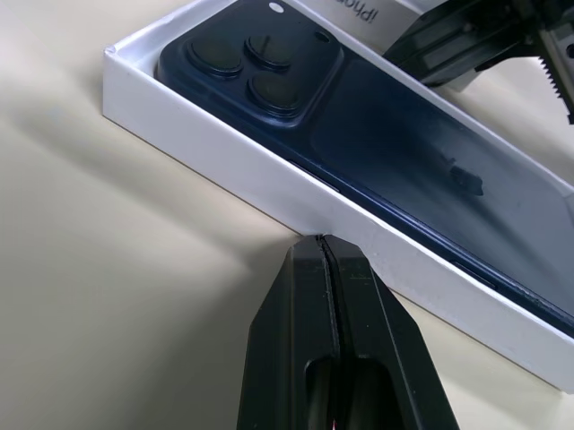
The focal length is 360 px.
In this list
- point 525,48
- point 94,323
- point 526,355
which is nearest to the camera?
point 94,323

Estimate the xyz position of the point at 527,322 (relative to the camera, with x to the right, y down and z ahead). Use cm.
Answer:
(6.8, 3.1, 9.8)

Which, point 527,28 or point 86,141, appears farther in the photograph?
point 527,28

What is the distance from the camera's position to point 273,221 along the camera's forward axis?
10.1 cm

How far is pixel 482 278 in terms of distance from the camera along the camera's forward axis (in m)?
0.100

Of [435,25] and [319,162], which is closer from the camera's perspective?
[319,162]

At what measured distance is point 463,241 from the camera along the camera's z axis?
102 millimetres

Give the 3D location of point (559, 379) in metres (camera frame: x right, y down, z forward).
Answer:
(0.088, 0.054, 0.112)

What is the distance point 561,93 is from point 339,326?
154 millimetres

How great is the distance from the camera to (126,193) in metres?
0.092

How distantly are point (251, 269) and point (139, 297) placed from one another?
0.029 meters

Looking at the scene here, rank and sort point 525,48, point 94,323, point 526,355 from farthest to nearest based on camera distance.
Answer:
point 525,48 > point 526,355 > point 94,323

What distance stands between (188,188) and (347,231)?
4.6 cm

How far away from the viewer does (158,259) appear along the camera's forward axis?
0.285 feet

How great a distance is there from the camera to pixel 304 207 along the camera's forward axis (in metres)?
0.095

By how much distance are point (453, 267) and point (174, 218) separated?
0.076 m

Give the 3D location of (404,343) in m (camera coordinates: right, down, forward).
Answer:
(0.020, 0.022, 0.060)

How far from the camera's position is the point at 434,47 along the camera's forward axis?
16.6cm

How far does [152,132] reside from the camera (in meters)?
0.097

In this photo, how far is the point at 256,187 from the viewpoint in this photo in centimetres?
9.7

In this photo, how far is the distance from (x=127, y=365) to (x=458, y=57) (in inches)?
7.15

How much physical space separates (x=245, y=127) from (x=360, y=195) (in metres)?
0.035
